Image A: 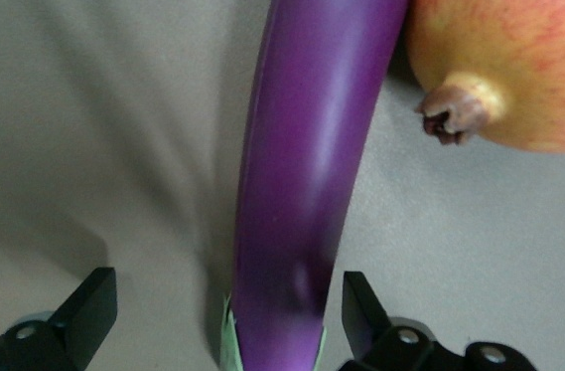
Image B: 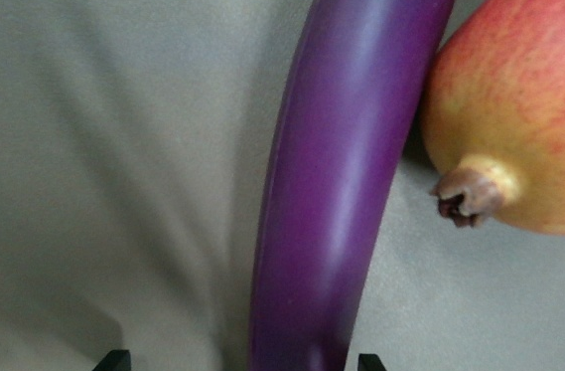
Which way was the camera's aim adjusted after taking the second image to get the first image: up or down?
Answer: down
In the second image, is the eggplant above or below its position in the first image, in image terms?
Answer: below
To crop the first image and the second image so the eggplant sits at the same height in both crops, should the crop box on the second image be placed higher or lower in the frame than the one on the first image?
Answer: lower
